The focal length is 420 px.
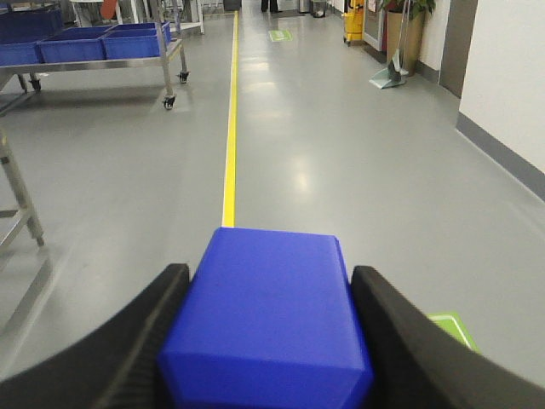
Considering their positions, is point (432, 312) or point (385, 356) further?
point (432, 312)

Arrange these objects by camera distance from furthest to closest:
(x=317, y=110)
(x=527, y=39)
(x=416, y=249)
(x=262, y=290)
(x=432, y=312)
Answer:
(x=317, y=110) > (x=527, y=39) > (x=416, y=249) > (x=432, y=312) > (x=262, y=290)

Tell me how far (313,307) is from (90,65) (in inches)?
136.80

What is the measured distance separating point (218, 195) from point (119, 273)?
2.140 ft

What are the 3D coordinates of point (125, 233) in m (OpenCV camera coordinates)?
(-0.651, 0.196, 1.879)

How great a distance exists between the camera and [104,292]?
5.135 ft

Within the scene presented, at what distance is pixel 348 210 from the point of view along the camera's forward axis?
1961mm

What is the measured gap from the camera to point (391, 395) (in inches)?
3.12

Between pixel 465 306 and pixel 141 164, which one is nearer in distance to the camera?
pixel 465 306

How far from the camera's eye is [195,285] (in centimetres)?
11.0

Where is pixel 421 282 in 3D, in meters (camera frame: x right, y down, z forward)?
(0.539, 0.335, 1.530)

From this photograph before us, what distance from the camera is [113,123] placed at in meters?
3.079

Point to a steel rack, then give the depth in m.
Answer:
(102, 63), 3.151 m

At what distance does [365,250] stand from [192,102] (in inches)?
86.69

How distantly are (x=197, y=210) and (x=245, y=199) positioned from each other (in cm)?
24.2

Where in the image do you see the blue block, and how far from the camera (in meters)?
(267, 323), 0.100 meters

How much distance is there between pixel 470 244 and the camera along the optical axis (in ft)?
5.581

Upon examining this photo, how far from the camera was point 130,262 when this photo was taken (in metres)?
1.709

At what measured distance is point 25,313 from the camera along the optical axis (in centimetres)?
149.0
